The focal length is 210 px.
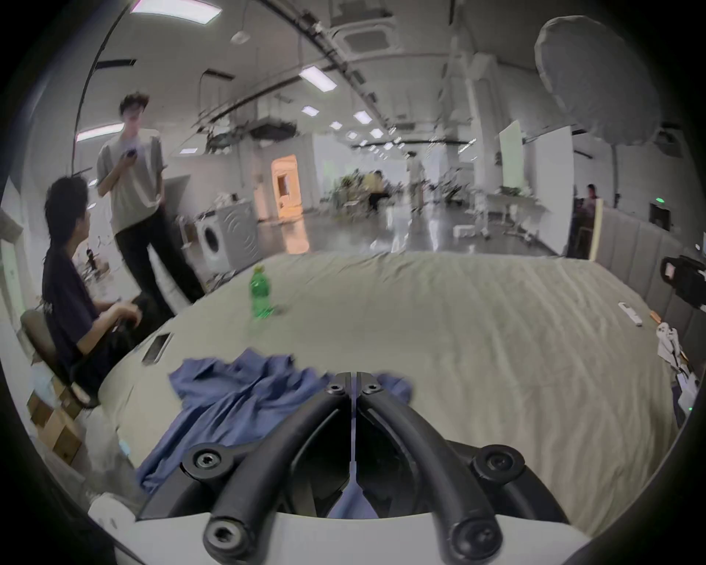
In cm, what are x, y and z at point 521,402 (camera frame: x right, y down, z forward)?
(28.4, 20.2, 24.0)

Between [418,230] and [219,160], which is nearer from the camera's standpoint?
[418,230]

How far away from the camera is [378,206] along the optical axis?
16.892ft

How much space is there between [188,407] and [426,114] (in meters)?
8.349

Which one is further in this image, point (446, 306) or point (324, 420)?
point (446, 306)

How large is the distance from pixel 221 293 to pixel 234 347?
0.420m

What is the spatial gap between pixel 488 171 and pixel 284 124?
641.8 centimetres

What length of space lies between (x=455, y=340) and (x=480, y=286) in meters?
0.301

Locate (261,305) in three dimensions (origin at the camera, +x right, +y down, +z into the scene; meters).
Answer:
(-0.265, 0.064, 0.568)

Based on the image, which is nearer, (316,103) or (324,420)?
(324,420)

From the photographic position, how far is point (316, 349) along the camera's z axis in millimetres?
435

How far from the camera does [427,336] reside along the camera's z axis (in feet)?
1.430

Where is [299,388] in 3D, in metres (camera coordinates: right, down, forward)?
(-0.095, 0.186, 0.334)

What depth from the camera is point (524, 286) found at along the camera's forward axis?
0.568m

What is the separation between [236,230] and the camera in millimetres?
2213

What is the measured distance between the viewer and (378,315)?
53.5 centimetres

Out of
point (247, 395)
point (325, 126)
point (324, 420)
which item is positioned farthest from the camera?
point (325, 126)

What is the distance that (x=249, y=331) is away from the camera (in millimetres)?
508

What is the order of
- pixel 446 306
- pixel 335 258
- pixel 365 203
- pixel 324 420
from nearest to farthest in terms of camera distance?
1. pixel 324 420
2. pixel 446 306
3. pixel 335 258
4. pixel 365 203

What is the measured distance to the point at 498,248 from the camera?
2.414m

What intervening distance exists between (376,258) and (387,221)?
3.949 meters

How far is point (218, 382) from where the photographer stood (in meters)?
0.329

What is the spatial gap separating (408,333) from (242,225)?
2.498 m
